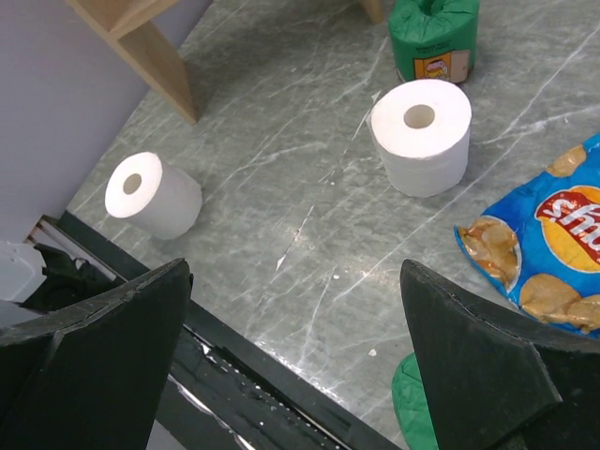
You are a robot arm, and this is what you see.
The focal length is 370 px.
**How much reach is still needed along the approach axis to get level with the snack bag seen at (553, 244)? Reply in plain English.**
Looks like 0.157 m.

**In the photo, does the snack bag seen at (553, 244) appear to the left of the hand? (yes/no)**
no

